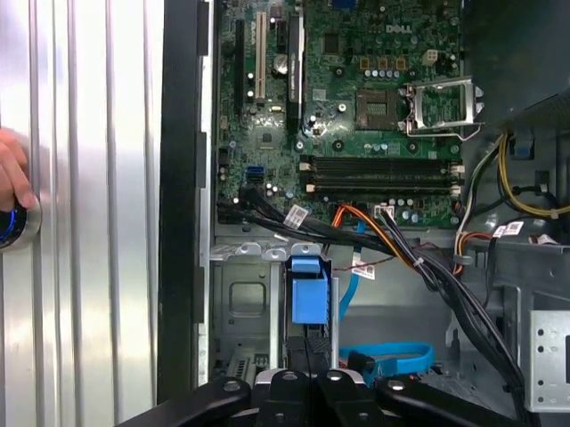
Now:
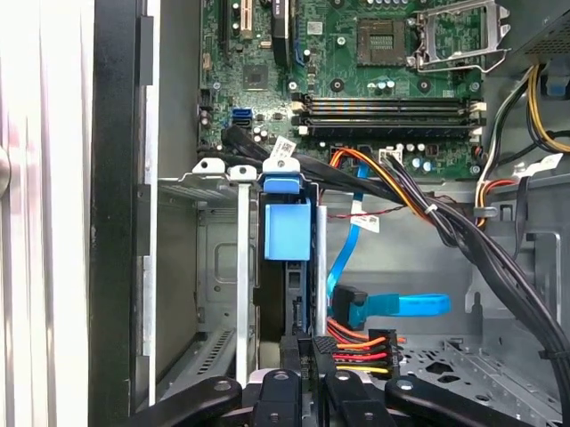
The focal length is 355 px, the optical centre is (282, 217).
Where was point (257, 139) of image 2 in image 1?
[269, 193]
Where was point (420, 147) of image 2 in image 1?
[409, 202]
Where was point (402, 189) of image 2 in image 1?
[394, 245]
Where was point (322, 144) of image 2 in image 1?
[326, 199]
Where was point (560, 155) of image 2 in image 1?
[521, 223]
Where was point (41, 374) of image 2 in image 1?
[70, 399]
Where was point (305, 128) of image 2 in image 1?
[312, 186]
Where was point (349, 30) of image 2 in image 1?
[349, 97]
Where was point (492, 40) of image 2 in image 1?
[469, 113]
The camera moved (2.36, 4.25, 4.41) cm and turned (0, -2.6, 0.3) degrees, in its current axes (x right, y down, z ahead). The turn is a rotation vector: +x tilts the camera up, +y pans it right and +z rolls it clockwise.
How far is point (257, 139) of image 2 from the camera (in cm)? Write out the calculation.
Same point in image 1: (269, 193)
Lens distortion: small
Without the rotation = (269, 193) rotated by (0, 2.6, -0.3) degrees = (285, 193)
Parallax in y = 193 - 139 = 54 px
Pixels from centre = 193 - 217 = -24 px
Depth = (focal length * move down - pixels from centre * move ahead) / parallax = (355 * 4.25 - (-24) * 4.41) / 54 = (1508.75 - (-105.84)) / 54 = 1614.59 / 54 = 29.9 cm
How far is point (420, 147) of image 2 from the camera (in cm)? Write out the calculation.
Same point in image 1: (409, 202)
Lens distortion: small
Without the rotation = (409, 202) rotated by (0, 2.6, -0.3) degrees = (427, 201)
Parallax in y = 201 - 147 = 54 px
Pixels from centre = 201 - 217 = -16 px
Depth = (focal length * move down - pixels from centre * move ahead) / parallax = (355 * 4.25 - (-16) * 4.41) / 54 = (1508.75 - (-70.56)) / 54 = 1579.31 / 54 = 29.2 cm
